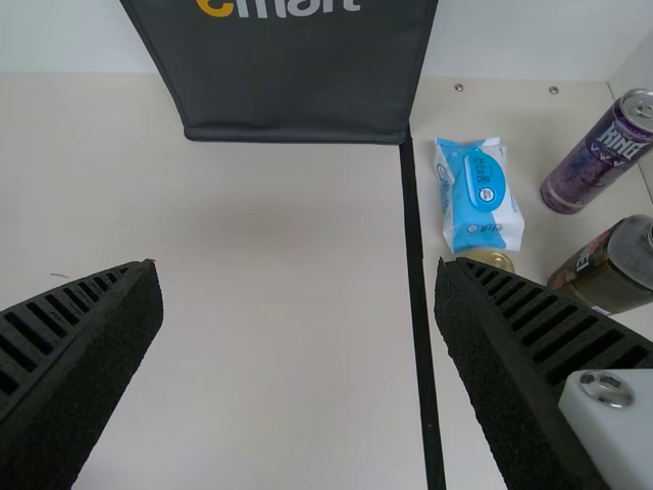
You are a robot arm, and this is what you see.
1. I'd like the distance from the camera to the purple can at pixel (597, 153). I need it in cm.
About 40.8 cm
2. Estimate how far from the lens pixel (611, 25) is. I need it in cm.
About 52.3 cm
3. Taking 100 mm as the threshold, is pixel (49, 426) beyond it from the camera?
No
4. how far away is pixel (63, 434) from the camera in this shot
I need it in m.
About 0.069 m
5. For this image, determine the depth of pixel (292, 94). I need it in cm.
About 47.2 cm
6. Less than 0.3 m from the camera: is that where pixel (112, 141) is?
No
